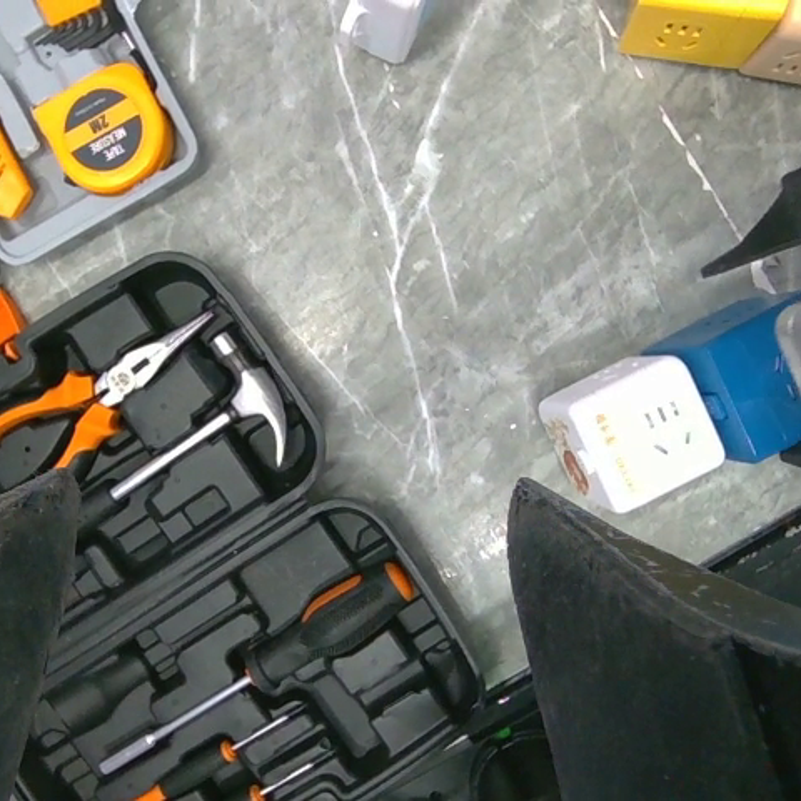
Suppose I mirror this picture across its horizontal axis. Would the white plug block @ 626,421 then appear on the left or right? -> right
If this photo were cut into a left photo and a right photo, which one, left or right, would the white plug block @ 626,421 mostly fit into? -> right
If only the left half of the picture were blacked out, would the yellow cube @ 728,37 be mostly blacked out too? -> no
